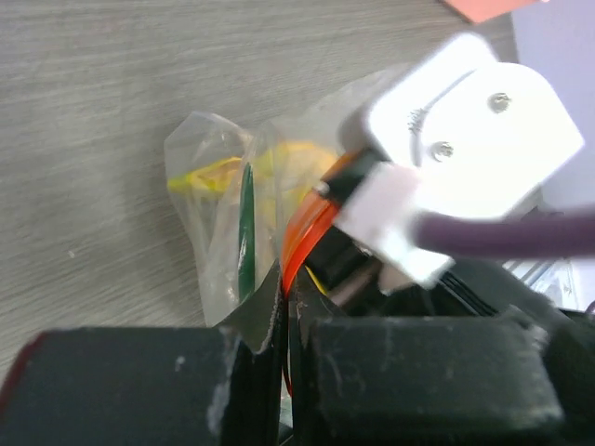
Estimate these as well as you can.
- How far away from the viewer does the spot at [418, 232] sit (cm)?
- 7.5 cm.
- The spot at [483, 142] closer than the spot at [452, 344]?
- Nope.
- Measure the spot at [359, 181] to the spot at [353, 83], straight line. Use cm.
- 28.6 cm.
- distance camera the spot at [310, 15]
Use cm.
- 32.0 cm.
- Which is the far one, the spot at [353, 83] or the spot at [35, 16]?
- The spot at [353, 83].
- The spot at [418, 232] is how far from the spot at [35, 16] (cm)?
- 25.1 cm.
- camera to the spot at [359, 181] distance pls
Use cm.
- 9.0 cm.
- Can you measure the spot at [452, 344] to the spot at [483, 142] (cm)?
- 7.0 cm.
